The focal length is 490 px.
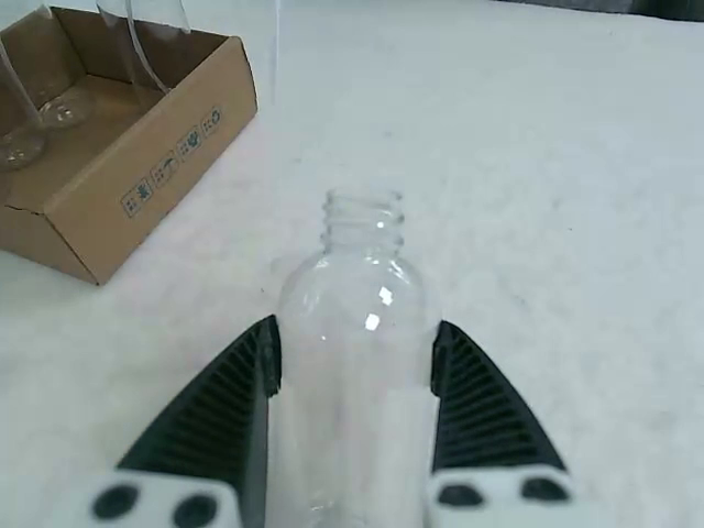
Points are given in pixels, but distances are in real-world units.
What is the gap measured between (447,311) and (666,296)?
0.097m

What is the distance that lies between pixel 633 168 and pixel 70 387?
29.4cm

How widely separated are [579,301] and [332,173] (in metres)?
0.145

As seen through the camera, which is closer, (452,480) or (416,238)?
(452,480)

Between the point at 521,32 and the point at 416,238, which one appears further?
the point at 521,32

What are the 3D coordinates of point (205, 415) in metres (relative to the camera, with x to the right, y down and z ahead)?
(-0.030, 0.029, 0.095)

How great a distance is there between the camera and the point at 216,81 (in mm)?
267

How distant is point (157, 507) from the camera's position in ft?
0.228

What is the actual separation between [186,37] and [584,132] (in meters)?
0.234

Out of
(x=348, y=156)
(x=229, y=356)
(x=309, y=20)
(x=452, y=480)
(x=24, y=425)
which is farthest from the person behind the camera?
(x=309, y=20)

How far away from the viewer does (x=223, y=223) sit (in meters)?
0.260

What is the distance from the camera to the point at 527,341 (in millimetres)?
210

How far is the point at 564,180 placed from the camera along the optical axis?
0.874ft

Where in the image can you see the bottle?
(359, 279)

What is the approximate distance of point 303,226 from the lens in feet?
0.843

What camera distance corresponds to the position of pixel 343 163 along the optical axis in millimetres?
285

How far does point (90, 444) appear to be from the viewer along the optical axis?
0.194 metres

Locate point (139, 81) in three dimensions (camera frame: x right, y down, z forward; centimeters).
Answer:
(-13.8, -11.2, 30.7)
